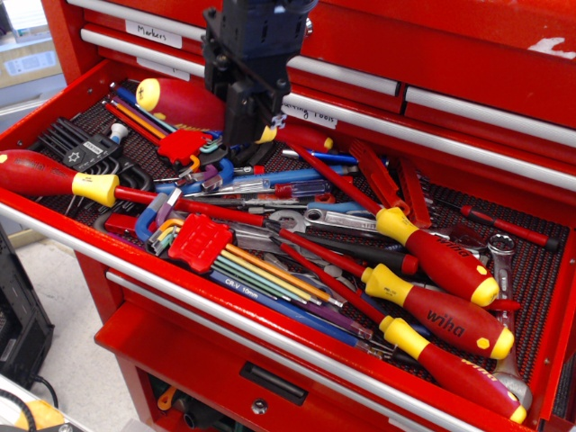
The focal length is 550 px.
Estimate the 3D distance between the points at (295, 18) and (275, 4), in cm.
1.8
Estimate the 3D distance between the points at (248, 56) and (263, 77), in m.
0.021
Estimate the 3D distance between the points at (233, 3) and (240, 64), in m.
0.034
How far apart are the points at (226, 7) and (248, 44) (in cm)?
2.5
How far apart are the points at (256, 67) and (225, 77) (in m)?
0.045
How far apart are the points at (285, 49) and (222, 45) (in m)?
0.038
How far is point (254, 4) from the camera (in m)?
0.302
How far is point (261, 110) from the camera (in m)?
0.326
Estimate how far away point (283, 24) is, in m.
0.321
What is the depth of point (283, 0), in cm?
31.0
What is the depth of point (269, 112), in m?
0.321
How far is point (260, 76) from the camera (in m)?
0.313
